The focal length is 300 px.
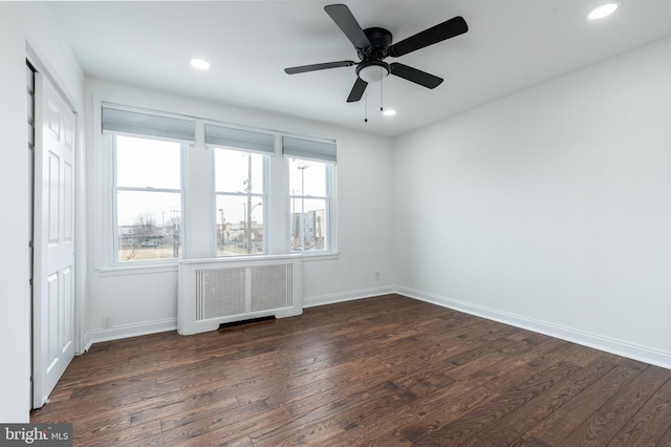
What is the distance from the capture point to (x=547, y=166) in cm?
330

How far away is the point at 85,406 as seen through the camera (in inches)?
79.5

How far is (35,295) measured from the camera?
198cm

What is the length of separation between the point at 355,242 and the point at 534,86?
3.07 meters

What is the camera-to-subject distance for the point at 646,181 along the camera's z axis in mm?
2656

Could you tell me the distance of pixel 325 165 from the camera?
4801mm

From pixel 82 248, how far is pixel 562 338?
494cm

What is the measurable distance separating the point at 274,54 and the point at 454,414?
3160mm

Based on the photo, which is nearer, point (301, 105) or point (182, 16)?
point (182, 16)

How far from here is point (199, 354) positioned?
286 cm

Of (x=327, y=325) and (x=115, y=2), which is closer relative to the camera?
(x=115, y=2)

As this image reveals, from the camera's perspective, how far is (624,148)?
9.11 ft

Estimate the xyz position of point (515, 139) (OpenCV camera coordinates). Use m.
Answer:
(2.16, -1.01, 3.61)

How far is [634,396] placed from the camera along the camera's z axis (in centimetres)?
213

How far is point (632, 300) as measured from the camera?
274cm

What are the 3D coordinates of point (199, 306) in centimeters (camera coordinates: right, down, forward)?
(-155, 95, 343)

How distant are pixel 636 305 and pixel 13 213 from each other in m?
4.57

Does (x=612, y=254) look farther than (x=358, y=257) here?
No

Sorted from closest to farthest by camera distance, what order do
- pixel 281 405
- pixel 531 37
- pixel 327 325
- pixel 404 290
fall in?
1. pixel 281 405
2. pixel 531 37
3. pixel 327 325
4. pixel 404 290

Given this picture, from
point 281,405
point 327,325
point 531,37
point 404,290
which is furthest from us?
point 404,290

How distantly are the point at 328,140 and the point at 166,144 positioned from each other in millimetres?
2210

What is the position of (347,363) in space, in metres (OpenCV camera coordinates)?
(0.11, 1.22, 2.63)

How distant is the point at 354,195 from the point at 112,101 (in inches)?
130
